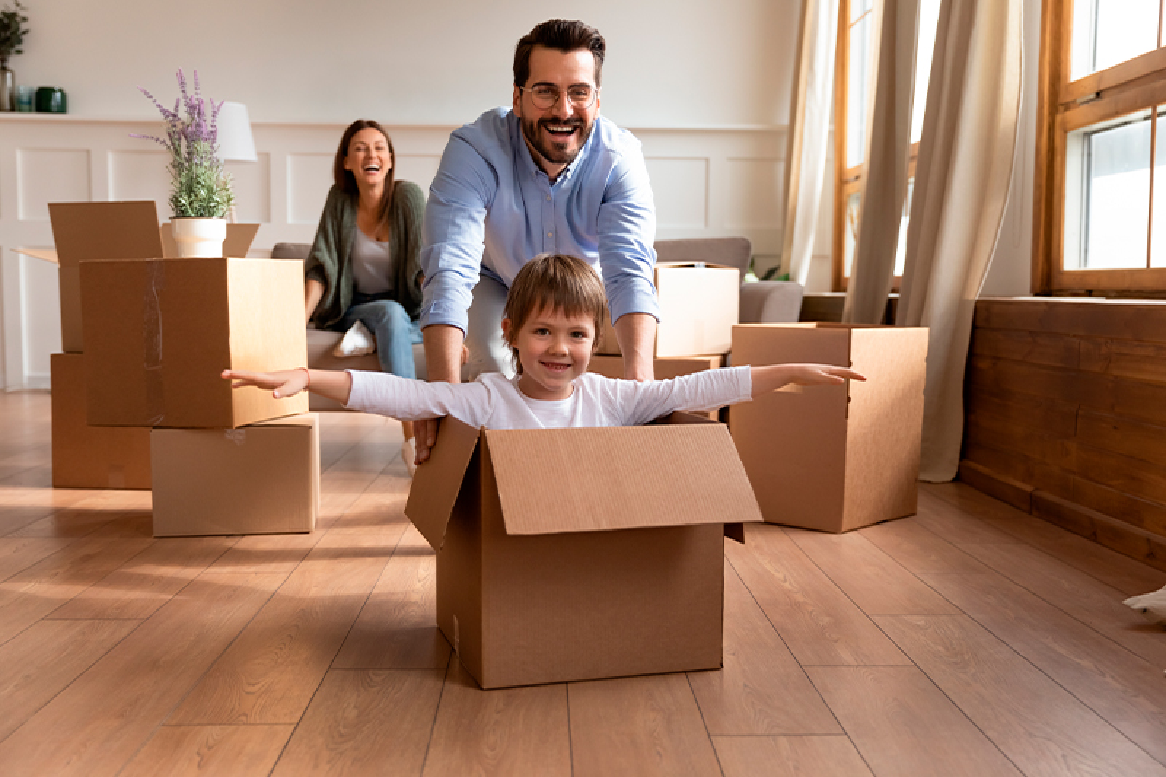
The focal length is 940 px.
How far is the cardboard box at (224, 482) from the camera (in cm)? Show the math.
Endpoints: (151, 474), (320, 474)
Physical size ≈ 39.2 cm
Apparent size = 320 - 151 = 169 px
Distance = focal length × physical size / apparent size = 940 × 39.2 / 169 = 218.0 cm
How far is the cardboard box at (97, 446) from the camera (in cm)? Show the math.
Endpoints: (82, 354), (82, 488)
Physical size ≈ 38.2 cm
Apparent size = 488 - 354 = 134 px
Distance = focal length × physical size / apparent size = 940 × 38.2 / 134 = 268.0 cm
